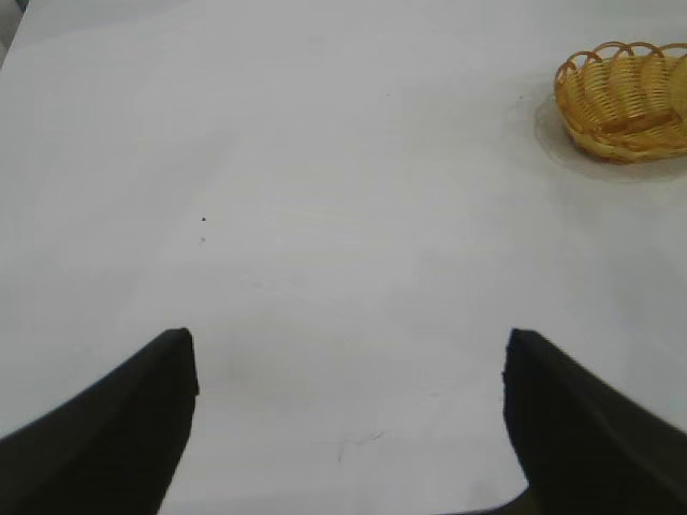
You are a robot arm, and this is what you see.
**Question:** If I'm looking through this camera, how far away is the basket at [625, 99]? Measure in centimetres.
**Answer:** 48.1 centimetres

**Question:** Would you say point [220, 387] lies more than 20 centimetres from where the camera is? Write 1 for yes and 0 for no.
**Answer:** 1

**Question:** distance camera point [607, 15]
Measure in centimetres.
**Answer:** 57.9 centimetres

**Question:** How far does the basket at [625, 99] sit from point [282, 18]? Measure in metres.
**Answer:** 0.349 metres

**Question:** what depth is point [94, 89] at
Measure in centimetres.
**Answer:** 53.9 centimetres

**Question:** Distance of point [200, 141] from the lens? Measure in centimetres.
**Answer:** 49.6 centimetres

